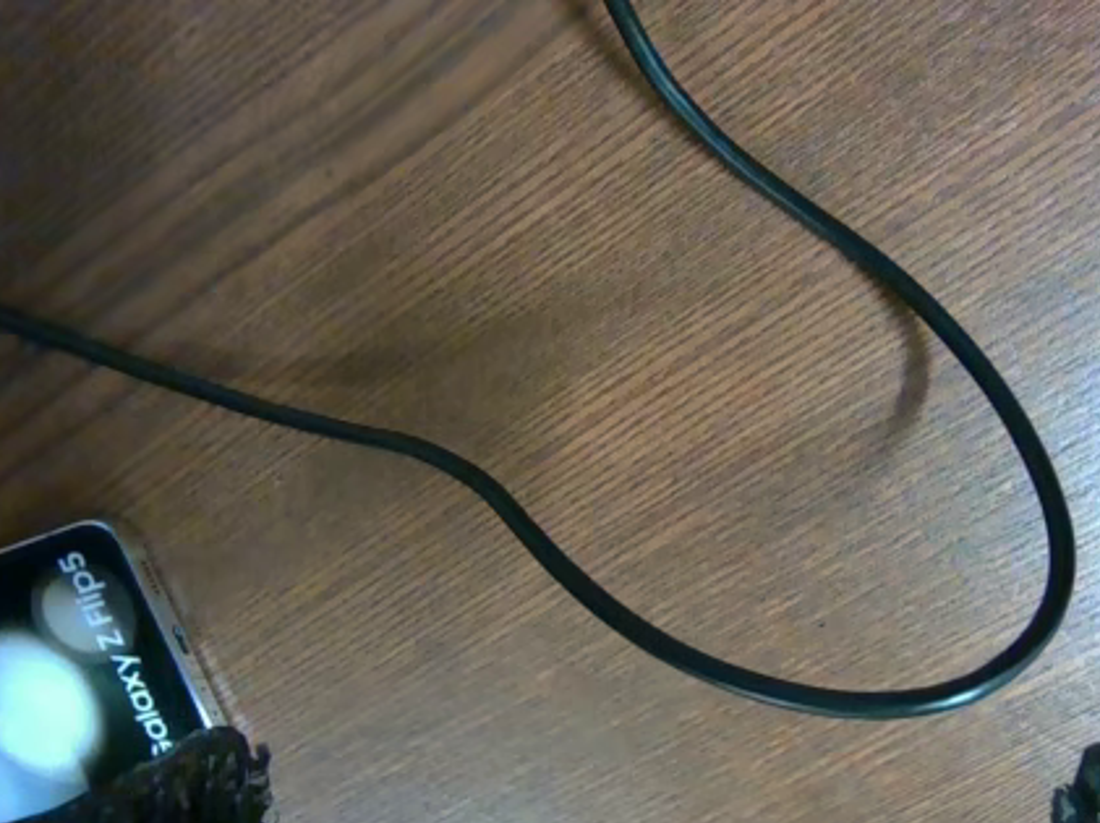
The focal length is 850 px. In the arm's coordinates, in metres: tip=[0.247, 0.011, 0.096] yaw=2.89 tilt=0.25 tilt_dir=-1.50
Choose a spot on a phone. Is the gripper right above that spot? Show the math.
Phone: at (24, 683)
Spot straight below the gripper: (709, 531)
Error right in the image ≈ -0.174 m
Error up in the image ≈ -0.044 m
Image right, in the arm's axes = (cos(yaw), sin(yaw)) = (cos(2.89), sin(2.89)) = (-0.969, 0.249)
Image up, in the arm's axes = (-sin(yaw), cos(yaw)) = (-0.249, -0.969)
Move = error right · image right + error up · image up = -0.174 · (-0.969, 0.249) + (-0.044) · (-0.249, -0.969) = (0.180, -0.001) m
New position = tip + move = (0.247, 0.011) + (0.180, -0.001) = (0.427, 0.010) m
Distance to move = √(0.180² + (-0.001)²) = 0.180 m
Lined up (within 0.02 m)? 0.180 ≥ 0.02, so no
